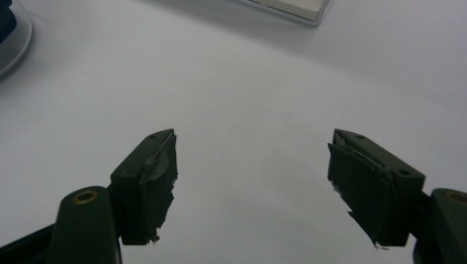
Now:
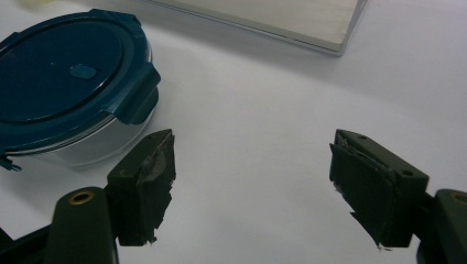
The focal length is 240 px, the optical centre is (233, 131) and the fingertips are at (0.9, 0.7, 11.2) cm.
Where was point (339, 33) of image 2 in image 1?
[316, 0]
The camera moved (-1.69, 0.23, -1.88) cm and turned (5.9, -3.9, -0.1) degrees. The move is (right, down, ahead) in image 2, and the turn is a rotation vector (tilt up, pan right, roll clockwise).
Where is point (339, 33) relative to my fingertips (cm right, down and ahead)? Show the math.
Match in image 1: (316, 0)
Lens distortion: small
Without the rotation = (316, 0) rotated by (-5.9, 3.9, 0.1) degrees = (330, 28)
Disparity in x = 330 − 339 = -9 px, too small to triangulate
Depth ≈ 25.8 cm
Right of the camera ≈ 11.6 cm
Down from the camera ≈ -10.7 cm
Offset = (right, down, depth) − fingertips = (11.6, -10.7, 25.8) − (0.9, 0.7, 11.2) = (10.7, -11.4, 14.6) cm
Would the fingertips close on that exact spot? no
